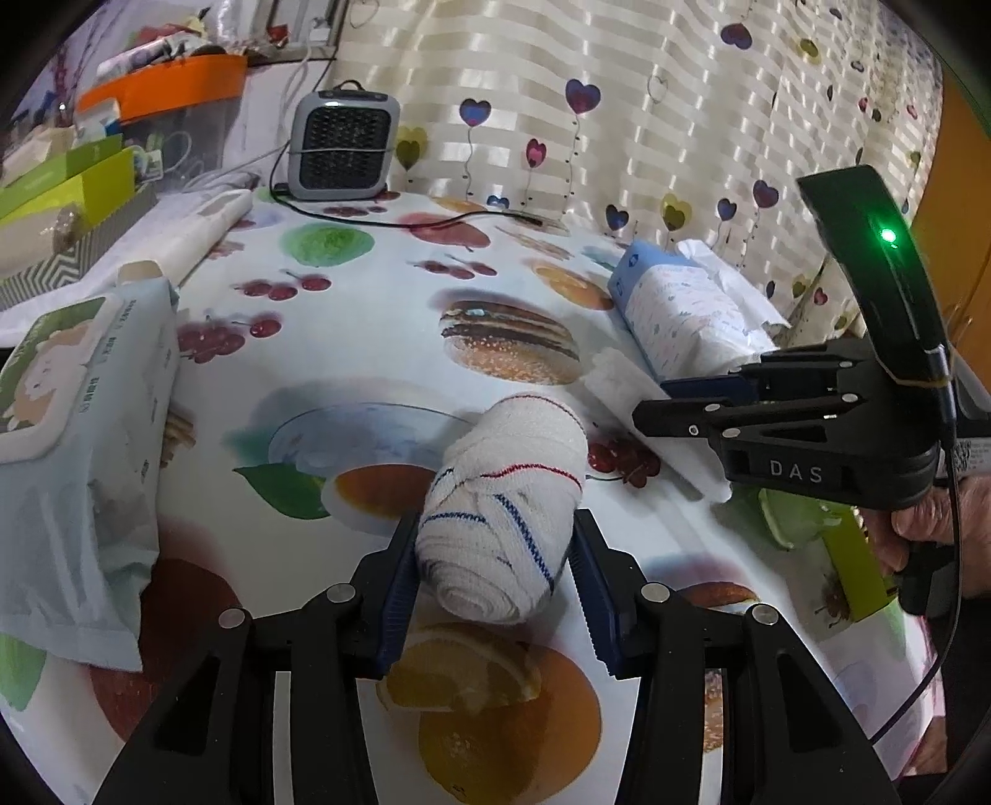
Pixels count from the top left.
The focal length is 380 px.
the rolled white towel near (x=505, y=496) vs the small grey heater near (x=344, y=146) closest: the rolled white towel
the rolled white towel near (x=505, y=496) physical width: 4 centimeters
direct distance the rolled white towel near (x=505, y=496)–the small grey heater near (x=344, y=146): 41 centimeters
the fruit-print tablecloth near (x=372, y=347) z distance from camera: 20 centimeters
